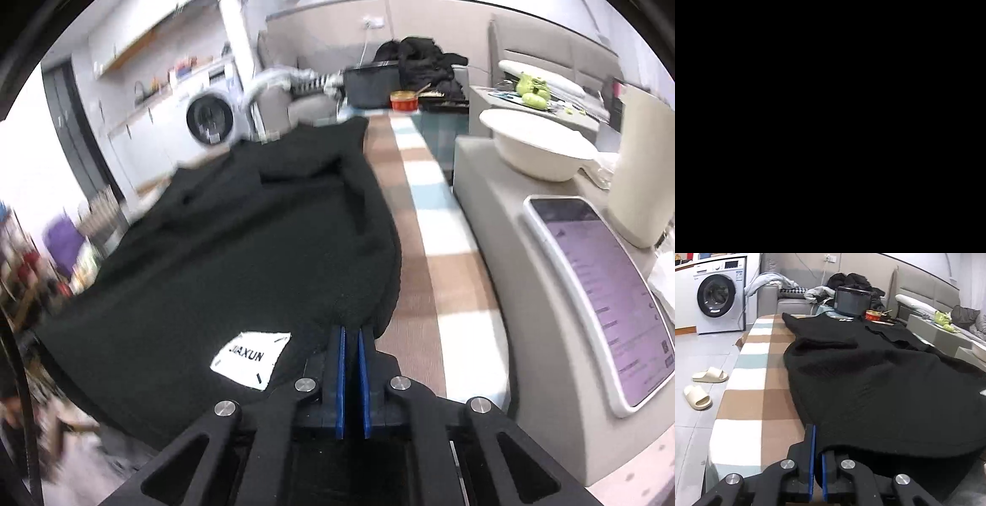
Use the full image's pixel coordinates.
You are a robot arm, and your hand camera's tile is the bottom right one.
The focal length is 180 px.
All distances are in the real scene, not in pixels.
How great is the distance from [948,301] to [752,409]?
417.3 centimetres

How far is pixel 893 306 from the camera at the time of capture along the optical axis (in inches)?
114.62

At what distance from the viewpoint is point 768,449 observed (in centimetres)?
18.0

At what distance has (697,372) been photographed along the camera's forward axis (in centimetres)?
118.8

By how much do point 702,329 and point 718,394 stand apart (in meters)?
1.506

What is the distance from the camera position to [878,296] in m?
1.864

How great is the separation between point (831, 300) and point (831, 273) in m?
1.146

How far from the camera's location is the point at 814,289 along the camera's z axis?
6.312 feet

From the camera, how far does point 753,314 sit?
1.937m

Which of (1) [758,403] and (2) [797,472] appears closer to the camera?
(2) [797,472]

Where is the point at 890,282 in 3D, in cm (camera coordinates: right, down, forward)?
(113.4, -178.6, 278.8)

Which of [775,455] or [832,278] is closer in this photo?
[775,455]

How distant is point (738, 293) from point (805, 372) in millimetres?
2138

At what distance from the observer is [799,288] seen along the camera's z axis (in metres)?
2.066

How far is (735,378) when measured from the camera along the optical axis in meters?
0.299

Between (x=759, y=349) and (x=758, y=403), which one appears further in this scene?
(x=759, y=349)

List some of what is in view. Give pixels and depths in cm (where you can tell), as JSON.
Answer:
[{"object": "checked tablecloth", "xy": [757, 387], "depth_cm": 28.2}, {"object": "black knit garment", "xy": [880, 381]}]

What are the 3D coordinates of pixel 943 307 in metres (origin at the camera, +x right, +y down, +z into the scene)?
(2.405, -1.528, 2.970)
